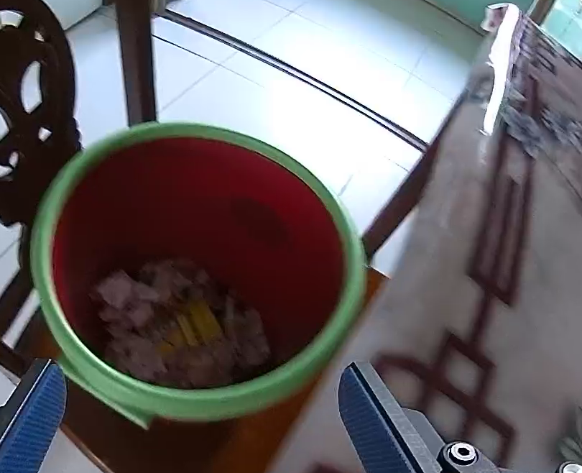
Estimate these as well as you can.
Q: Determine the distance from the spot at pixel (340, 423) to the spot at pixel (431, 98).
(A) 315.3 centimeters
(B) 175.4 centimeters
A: B
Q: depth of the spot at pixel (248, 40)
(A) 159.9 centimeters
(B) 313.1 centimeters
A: A
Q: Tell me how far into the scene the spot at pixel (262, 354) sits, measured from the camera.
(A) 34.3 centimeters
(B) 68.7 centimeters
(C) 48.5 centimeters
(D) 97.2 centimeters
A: C
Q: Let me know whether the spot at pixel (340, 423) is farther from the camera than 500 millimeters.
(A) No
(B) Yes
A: A
